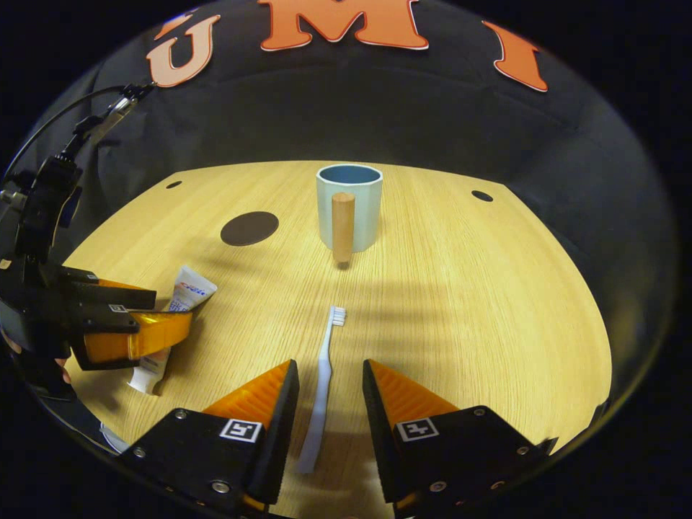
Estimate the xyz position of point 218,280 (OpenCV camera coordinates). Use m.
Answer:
(-0.145, 0.026, 0.233)

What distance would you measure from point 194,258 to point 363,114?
0.46 meters

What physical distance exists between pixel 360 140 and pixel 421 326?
473mm

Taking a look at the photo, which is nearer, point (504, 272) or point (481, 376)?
point (481, 376)

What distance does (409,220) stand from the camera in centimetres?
33.0

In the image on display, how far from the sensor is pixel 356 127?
44.3 cm

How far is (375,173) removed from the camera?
24.3 centimetres

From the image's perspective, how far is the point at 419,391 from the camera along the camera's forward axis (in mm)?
99

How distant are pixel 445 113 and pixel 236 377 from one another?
598mm

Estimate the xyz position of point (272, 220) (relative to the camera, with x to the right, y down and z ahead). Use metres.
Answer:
(-0.106, -0.065, 0.323)

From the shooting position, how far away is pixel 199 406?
0.12 m

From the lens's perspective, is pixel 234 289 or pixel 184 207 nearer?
pixel 234 289

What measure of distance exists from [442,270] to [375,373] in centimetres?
17.0

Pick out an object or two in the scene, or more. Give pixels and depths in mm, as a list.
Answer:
- black cloth wall [368, 116]: 413 mm

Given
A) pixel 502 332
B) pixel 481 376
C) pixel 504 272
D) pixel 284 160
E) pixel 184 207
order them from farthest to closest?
pixel 284 160 > pixel 184 207 > pixel 504 272 > pixel 502 332 > pixel 481 376

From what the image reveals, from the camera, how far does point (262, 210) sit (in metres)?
0.35

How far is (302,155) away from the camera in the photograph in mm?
526

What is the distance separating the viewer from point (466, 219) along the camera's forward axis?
34.1 cm
